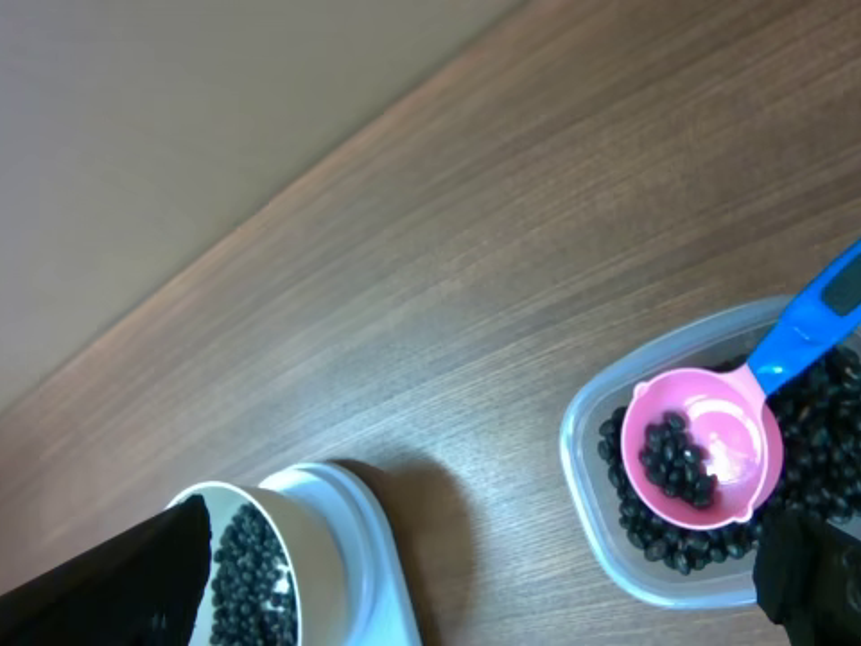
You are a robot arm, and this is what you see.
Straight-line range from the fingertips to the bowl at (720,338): 8.1 in.
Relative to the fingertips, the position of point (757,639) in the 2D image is lower.
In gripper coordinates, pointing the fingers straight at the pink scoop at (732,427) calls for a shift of 4.5 in to the right and 3.6 in down.
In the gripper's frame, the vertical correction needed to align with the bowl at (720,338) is 1.9 in down.
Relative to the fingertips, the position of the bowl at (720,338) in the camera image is higher.
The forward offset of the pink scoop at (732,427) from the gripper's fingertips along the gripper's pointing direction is 6.3 in.
